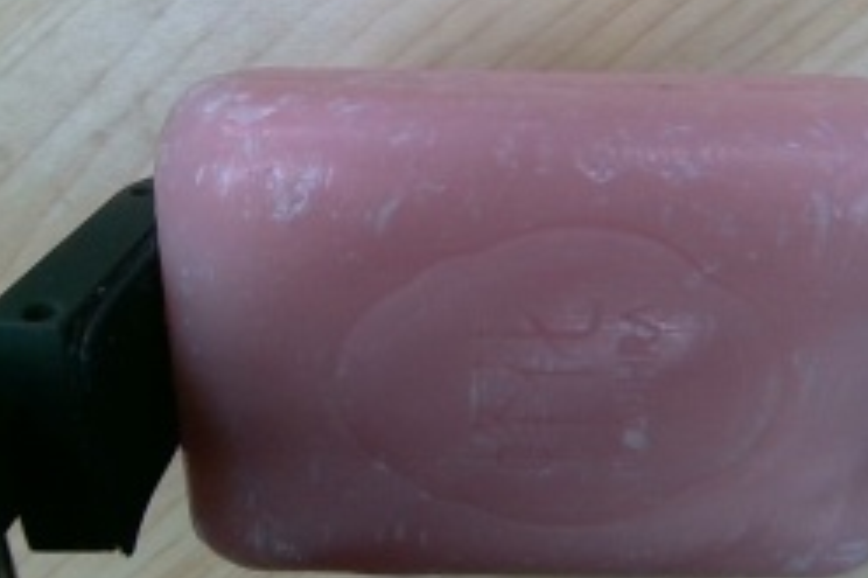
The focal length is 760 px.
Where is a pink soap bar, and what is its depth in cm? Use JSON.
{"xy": [561, 296], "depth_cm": 7.0}
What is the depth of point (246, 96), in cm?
7.0
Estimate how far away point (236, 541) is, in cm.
7.9
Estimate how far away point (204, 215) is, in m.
0.069
